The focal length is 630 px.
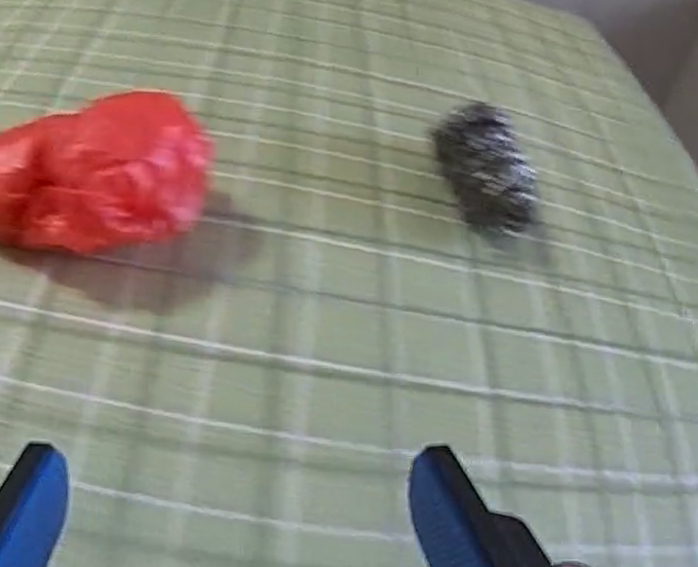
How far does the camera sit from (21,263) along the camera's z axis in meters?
0.23

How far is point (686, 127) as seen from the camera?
67.21 inches

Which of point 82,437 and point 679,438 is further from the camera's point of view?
point 679,438

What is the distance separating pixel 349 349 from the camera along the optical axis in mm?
242

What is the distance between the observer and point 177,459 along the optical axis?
0.635 feet

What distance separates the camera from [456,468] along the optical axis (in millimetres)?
108

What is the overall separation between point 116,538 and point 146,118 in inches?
6.02

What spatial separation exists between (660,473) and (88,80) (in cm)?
35.4

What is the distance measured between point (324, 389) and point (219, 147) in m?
0.14

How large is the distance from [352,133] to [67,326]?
0.632 feet

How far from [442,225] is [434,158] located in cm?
5.6

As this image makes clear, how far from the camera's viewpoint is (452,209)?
0.32 meters

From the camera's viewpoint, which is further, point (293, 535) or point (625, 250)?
point (625, 250)

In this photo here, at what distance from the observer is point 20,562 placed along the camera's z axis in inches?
3.14

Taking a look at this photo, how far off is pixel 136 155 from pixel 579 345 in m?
0.21

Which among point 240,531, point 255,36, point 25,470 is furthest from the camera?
point 255,36

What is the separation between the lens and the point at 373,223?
0.29 m

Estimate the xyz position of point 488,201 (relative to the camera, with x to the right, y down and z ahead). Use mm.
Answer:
(67, -38, 293)

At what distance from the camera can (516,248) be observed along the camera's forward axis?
0.31 m

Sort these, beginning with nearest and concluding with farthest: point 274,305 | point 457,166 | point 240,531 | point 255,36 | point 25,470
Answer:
point 25,470
point 240,531
point 274,305
point 457,166
point 255,36

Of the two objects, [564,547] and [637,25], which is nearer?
[564,547]

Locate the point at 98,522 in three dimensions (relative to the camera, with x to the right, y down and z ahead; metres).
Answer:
(-0.075, 0.074, 0.171)

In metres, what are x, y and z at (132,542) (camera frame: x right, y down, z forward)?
(-0.063, 0.079, 0.170)
